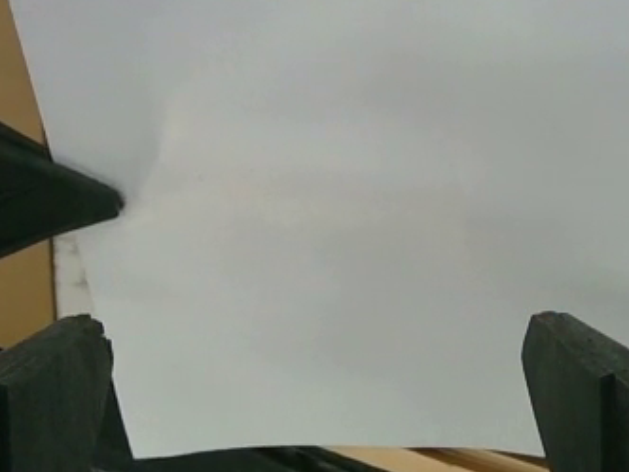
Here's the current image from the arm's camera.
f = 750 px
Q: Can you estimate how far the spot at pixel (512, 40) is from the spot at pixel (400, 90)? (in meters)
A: 0.049 m
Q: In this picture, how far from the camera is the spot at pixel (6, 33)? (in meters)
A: 0.451 m
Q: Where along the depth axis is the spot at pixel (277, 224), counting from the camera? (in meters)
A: 0.332 m
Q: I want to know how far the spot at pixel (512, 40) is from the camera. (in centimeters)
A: 29.5 cm
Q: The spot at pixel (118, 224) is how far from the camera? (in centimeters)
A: 33.8 cm
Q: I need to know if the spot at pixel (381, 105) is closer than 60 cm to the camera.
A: yes
